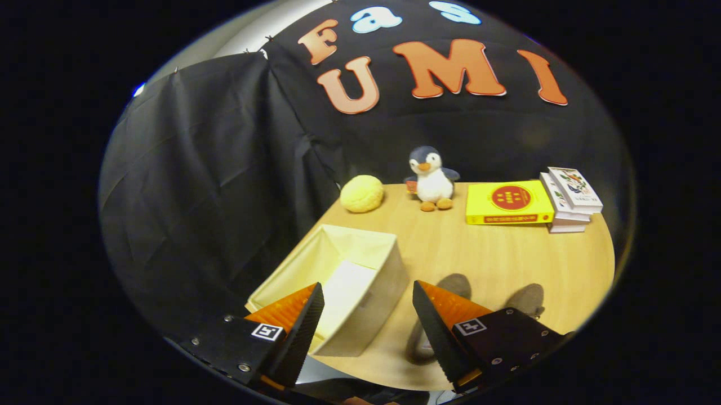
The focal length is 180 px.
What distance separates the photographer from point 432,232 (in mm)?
502

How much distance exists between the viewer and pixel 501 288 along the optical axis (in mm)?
279

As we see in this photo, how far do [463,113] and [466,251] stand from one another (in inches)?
21.75

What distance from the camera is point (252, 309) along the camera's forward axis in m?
0.410

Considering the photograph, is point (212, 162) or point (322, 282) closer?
point (322, 282)

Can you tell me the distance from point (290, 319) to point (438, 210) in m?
0.565

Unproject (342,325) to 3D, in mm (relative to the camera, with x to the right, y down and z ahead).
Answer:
(-31, 175, 196)

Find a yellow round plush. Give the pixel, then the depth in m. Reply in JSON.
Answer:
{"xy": [362, 193], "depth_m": 0.631}

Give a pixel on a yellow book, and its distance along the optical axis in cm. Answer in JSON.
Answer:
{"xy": [509, 202], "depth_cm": 40.4}

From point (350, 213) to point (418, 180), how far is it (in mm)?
297

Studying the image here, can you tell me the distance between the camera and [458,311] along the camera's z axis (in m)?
0.085

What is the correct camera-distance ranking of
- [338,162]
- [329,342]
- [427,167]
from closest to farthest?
[329,342]
[427,167]
[338,162]

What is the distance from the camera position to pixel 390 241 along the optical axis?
1.045 feet

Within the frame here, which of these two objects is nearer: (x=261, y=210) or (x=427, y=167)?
(x=427, y=167)

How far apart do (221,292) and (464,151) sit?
1.271 meters

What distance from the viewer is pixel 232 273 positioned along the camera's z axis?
65.6 centimetres

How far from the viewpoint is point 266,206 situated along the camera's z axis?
0.863 meters

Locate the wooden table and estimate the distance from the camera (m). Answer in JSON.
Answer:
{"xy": [507, 259], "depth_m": 0.329}

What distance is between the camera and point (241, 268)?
70.4 cm

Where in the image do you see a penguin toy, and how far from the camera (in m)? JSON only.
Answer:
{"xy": [431, 179], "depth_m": 0.545}

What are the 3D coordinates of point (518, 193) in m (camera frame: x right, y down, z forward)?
(0.456, -0.058, 0.412)

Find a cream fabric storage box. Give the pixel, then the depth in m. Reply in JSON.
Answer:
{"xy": [372, 315], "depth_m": 0.261}
